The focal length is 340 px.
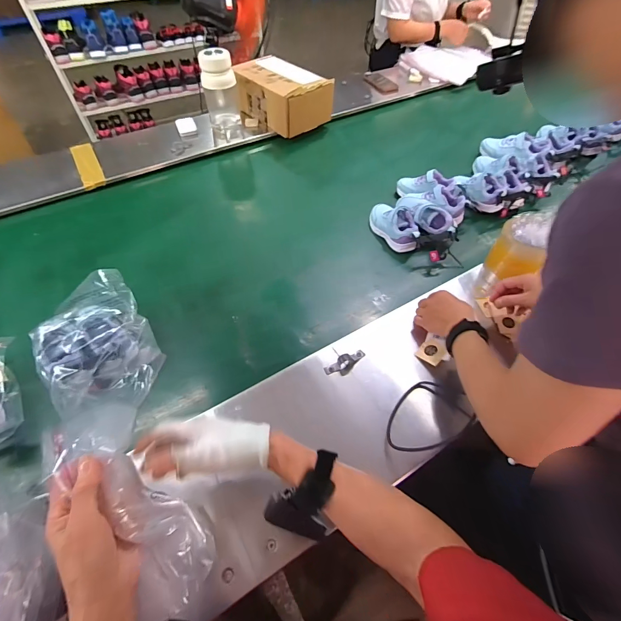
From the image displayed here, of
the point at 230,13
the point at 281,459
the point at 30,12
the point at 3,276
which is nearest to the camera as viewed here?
the point at 281,459

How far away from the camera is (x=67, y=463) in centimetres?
31.1

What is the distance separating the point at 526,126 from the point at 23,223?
1496 mm

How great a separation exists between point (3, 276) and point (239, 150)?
71.6 cm

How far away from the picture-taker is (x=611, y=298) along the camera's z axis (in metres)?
0.204

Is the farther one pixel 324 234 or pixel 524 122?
pixel 524 122

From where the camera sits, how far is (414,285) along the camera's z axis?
0.749m

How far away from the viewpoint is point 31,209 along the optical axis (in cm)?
86.7

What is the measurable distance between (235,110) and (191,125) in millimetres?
152

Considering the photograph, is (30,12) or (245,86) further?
(30,12)

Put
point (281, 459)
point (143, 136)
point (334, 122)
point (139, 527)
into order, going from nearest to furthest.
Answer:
point (139, 527), point (281, 459), point (143, 136), point (334, 122)

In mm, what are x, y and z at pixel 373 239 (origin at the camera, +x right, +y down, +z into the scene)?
(157, -179, 844)

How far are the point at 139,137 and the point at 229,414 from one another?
936 mm

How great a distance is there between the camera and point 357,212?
90.5cm

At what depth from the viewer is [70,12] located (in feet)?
5.131

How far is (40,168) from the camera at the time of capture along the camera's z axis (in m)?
0.956

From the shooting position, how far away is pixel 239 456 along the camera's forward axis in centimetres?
37.1

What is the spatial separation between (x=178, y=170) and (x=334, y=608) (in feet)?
3.573

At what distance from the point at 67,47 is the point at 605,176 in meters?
2.303

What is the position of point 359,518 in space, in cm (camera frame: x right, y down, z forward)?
(5.4, 22.9, 37.0)

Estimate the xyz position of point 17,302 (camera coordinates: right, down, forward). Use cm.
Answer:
(-61.7, -1.7, 70.7)

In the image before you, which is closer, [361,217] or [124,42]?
[361,217]

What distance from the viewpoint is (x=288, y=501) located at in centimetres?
39.6
